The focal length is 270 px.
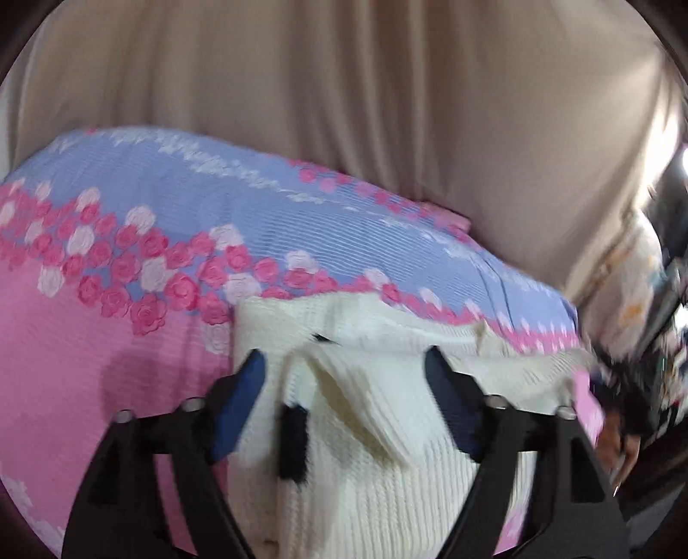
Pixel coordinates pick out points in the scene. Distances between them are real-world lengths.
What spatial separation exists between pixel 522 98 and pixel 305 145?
423 millimetres

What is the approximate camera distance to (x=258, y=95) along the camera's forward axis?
1.134ft

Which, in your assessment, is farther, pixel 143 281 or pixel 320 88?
pixel 320 88

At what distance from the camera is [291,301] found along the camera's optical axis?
221mm

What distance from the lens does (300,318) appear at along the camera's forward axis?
0.21 meters

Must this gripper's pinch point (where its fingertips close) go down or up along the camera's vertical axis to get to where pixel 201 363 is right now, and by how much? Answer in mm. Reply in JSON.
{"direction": "down", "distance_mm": 27}

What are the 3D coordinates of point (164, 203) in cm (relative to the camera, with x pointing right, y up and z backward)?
(-19.1, 8.1, -22.8)

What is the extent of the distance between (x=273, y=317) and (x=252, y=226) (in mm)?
125

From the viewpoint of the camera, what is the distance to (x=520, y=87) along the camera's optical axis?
0.29m

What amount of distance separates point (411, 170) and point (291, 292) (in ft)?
1.25

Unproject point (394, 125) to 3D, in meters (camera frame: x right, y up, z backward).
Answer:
(0.093, 0.275, -0.410)

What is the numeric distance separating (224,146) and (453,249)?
17.65 inches

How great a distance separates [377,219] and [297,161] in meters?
0.20

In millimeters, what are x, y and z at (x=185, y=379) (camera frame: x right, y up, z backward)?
(-109, -70, -150)

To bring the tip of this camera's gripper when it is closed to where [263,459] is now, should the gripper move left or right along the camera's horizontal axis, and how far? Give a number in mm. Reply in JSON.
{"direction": "left", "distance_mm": 48}

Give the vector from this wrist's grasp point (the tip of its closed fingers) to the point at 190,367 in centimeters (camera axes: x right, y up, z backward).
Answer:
(-10.7, -2.8, -2.6)

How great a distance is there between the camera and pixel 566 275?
60.2 cm

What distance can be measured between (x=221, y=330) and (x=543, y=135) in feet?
2.02

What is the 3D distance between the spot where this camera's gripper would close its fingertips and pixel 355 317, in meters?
0.11

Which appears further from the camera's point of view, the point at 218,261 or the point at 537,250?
the point at 537,250

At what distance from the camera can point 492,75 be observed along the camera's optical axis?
0.29 metres

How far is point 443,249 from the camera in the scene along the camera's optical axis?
0.45 m

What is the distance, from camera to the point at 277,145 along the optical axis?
433 mm

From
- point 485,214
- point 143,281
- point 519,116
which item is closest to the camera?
point 143,281

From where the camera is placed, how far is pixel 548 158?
1.274ft

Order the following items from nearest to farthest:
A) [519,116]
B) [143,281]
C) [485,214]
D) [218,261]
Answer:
[143,281], [218,261], [519,116], [485,214]

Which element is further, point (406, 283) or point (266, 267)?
point (406, 283)
